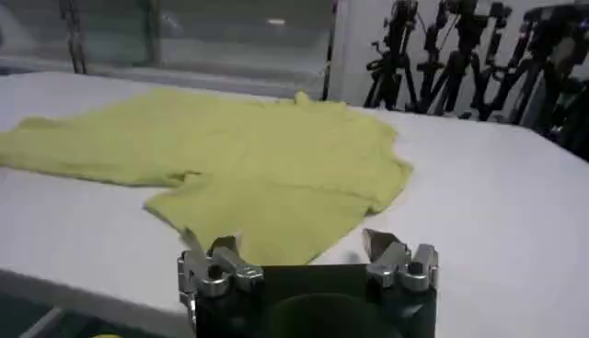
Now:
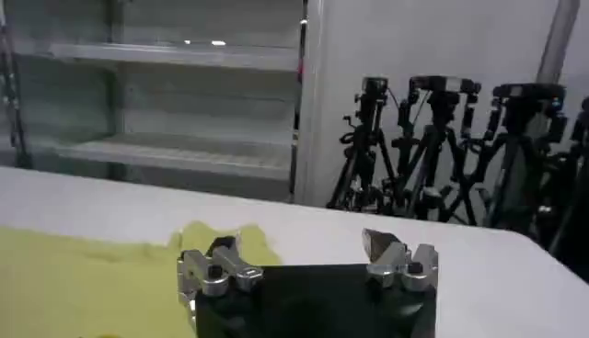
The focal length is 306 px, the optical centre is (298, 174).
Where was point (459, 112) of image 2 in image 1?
[486, 38]
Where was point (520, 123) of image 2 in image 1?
[546, 47]
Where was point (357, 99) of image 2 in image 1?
[386, 24]
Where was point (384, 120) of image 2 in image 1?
[410, 46]
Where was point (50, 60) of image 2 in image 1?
out of view
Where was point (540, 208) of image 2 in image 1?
[552, 128]
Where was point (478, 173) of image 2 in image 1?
[497, 101]
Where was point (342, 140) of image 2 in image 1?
[369, 67]
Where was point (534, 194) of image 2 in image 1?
[548, 116]
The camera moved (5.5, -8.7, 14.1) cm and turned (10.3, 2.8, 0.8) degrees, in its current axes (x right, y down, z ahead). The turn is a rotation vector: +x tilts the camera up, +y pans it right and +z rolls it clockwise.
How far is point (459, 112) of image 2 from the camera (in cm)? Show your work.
Match in image 1: (486, 38)
Lens distortion: small
Without the rotation = (486, 38) rotated by (-10.3, -2.8, -0.8) degrees = (454, 100)
Shift in y = 100 − 112 = -12 px
Pixels from centre = 100 − 174 = -74 px
Depth = (focal length × move down − pixels from centre × move ahead) ÷ shift = (306 × (-8.7) − (-74) × 14.1) ÷ (-12) = (-2662.2 − (-1043.4)) ÷ (-12) = -1618.8 ÷ (-12) = 134.9 cm
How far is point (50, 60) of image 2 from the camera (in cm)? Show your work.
Match in image 1: out of view, so can't triangulate
Depth by eye ≈ 110.1 cm
